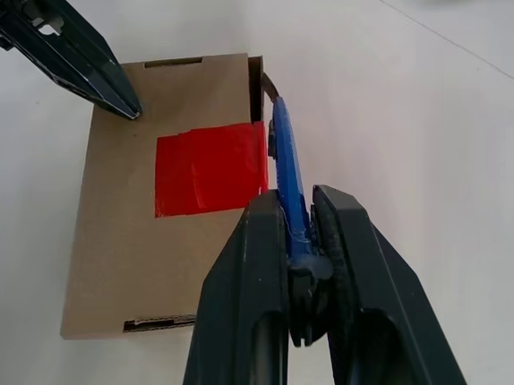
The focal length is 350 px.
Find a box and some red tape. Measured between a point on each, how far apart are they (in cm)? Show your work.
Box: pixel (172, 175), depth ~ 15.7 cm
Red tape: pixel (209, 169), depth ~ 15.7 cm
Offset across the image ~ 1.7 cm
Depth offset = 15.7 - 15.7 = 0.0 cm
Total distance = sqrt(offset across the image**2 + depth offset**2) = sqrt(1.7**2 + 0.0**2) = 1.7 cm
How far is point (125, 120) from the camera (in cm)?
17.1
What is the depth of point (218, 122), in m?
0.17
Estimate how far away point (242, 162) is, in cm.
15.7
